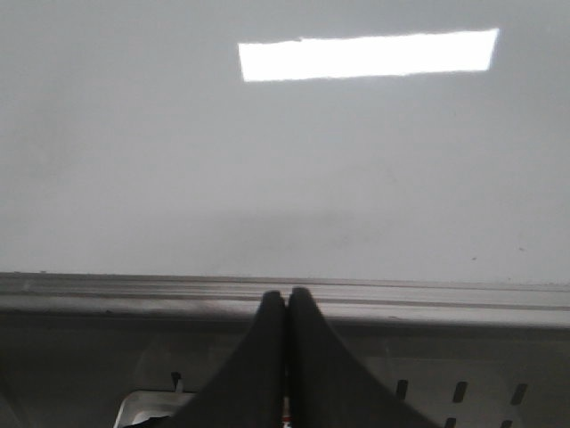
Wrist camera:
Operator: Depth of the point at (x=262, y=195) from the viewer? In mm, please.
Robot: The depth is 219 mm.
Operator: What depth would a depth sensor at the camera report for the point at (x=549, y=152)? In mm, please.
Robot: Roughly 211 mm from the viewpoint.
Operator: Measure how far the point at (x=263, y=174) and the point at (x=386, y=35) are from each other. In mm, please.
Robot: Straight line: 95 mm.
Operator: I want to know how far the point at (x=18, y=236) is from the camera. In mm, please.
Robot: Depth: 226 mm.
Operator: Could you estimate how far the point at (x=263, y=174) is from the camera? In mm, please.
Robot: The depth is 220 mm.
